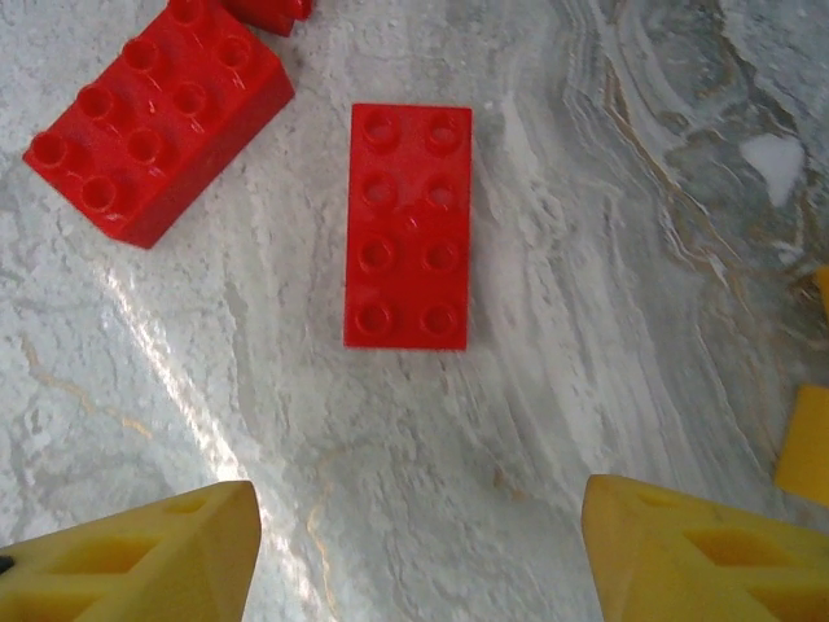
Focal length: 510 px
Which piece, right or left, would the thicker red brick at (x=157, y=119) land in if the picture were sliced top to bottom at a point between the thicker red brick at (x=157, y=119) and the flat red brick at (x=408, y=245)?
Left

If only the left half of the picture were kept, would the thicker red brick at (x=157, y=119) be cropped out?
No

